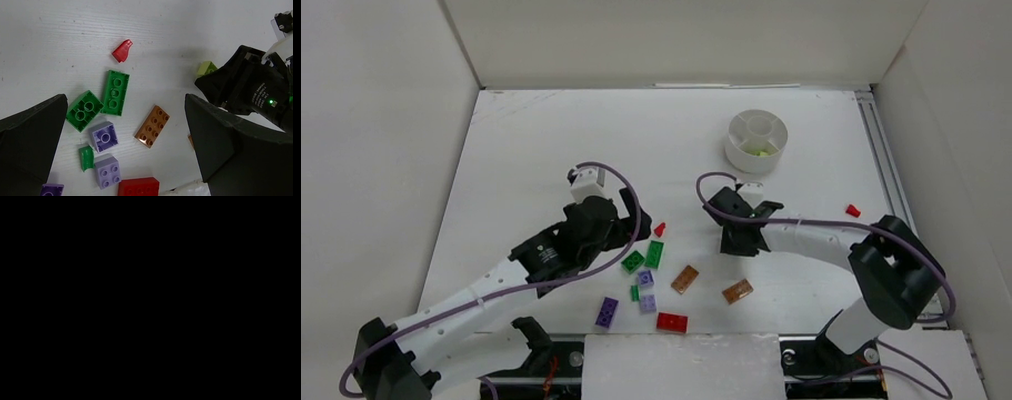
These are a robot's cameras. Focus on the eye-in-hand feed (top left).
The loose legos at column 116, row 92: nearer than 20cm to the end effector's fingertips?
yes
